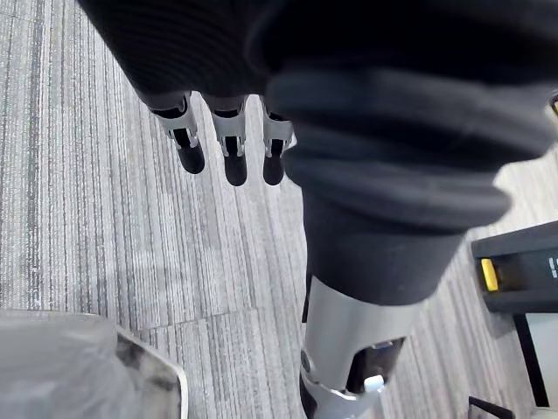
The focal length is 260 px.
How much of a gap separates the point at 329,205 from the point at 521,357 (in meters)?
1.301

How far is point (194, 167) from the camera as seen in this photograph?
0.575 ft

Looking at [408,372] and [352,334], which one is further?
[408,372]

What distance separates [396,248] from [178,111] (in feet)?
0.345

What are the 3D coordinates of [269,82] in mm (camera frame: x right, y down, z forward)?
(-2, -29, 63)

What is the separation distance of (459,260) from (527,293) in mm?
405

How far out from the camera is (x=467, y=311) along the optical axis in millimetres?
775

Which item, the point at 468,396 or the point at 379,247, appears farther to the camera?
the point at 468,396

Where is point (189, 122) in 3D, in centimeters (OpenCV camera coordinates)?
(-4.5, -4.4, 13.7)

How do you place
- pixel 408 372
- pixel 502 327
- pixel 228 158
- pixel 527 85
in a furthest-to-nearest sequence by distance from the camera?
1. pixel 502 327
2. pixel 408 372
3. pixel 228 158
4. pixel 527 85

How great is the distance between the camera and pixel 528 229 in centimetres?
99.7

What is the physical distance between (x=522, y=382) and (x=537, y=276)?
14.78 inches

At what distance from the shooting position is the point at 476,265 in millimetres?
884

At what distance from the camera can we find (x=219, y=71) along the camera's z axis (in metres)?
0.071

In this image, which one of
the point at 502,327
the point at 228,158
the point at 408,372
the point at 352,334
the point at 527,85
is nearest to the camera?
the point at 527,85

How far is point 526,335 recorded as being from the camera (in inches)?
37.96

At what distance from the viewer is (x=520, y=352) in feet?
2.961

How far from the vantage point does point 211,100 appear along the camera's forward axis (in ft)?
0.291

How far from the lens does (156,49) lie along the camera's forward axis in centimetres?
6.8

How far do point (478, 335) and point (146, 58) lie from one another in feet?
3.407

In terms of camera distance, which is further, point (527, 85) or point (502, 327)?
point (502, 327)

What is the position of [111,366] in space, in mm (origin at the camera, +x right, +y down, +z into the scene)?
(-178, 167, 282)
